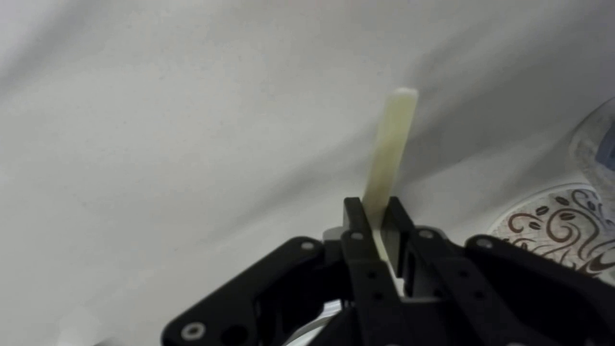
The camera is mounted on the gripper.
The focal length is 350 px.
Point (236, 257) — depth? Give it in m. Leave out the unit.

0.252

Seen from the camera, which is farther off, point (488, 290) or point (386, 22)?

point (386, 22)

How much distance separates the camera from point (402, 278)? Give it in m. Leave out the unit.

0.140

